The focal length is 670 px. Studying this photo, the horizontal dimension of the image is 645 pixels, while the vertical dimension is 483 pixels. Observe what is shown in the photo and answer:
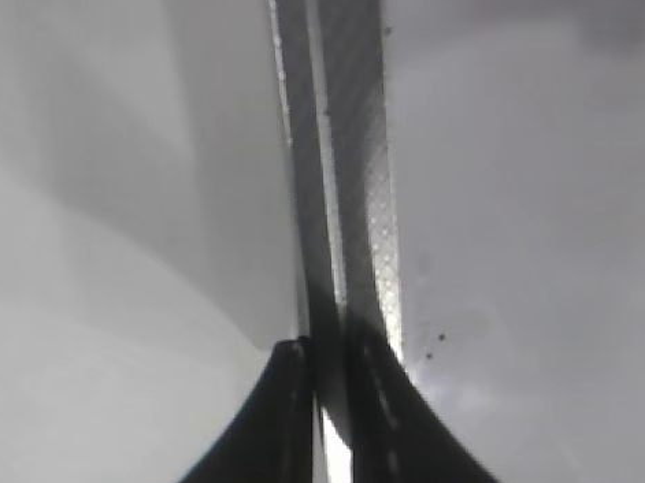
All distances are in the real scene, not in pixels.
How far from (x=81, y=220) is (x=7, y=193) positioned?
11 millimetres

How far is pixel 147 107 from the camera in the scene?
10.0 centimetres

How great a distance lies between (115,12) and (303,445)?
0.065m

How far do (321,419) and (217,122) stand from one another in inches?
2.40

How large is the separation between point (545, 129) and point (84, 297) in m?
0.081

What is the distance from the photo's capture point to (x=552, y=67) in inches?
4.12

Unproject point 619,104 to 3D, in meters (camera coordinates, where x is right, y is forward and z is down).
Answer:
(0.048, 0.109, -0.022)

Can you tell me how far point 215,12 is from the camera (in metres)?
0.096

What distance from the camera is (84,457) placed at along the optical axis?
0.127m

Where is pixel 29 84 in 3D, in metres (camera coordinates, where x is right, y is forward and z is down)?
(-0.043, 0.098, -0.023)

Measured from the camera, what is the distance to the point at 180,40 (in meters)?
0.097

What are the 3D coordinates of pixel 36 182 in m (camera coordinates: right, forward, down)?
(-0.044, 0.104, -0.009)

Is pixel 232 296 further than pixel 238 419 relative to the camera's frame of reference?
Yes

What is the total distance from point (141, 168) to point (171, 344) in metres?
0.033

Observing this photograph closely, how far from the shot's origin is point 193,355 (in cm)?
12.0

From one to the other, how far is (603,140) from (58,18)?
86mm

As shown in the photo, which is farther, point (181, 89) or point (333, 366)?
point (333, 366)

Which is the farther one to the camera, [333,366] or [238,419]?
[333,366]

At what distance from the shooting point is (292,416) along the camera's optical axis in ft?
0.298

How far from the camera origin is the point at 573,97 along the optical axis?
0.107m

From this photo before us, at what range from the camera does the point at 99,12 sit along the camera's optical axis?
0.095 metres
